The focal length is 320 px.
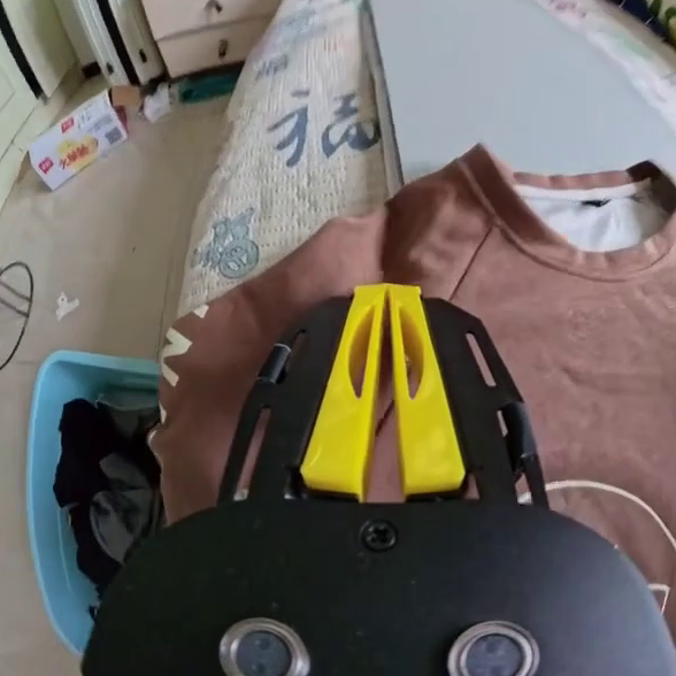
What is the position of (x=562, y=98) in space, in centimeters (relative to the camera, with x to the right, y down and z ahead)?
(26.9, -28.5, 25.5)

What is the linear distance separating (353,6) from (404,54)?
24.9 centimetres

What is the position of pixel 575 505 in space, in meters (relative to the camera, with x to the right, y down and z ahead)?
(0.135, 0.108, 0.148)

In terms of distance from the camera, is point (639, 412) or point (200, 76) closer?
point (639, 412)

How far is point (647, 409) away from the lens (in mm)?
155

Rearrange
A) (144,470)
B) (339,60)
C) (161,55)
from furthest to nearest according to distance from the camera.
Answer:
(161,55), (144,470), (339,60)

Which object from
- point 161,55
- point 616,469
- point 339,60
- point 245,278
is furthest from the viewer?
point 161,55

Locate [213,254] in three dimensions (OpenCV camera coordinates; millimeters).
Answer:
(-107, -67, 259)

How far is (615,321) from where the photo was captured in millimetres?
172

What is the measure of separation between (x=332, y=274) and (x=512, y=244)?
11.9 cm

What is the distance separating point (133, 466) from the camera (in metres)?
0.474

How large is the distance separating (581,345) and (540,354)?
0.034 meters

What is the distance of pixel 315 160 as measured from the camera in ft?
0.863

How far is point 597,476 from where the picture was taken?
5.93 inches

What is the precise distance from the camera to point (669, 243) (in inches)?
7.03

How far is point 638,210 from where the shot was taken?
0.191 metres

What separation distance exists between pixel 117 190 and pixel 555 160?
1212mm

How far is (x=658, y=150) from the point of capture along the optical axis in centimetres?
23.0

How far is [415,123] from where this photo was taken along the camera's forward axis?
9.48 inches

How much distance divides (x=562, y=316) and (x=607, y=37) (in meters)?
0.866

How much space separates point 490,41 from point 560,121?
201 millimetres

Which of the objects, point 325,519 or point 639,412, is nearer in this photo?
point 325,519

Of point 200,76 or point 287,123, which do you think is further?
point 200,76
